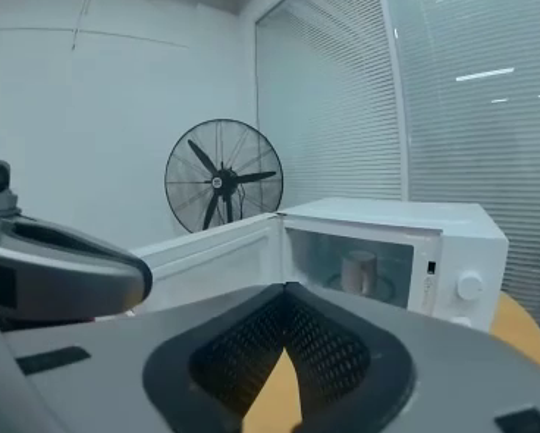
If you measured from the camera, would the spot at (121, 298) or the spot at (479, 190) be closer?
spot at (121, 298)
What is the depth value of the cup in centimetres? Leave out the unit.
48.2
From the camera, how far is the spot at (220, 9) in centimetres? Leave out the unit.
147.8
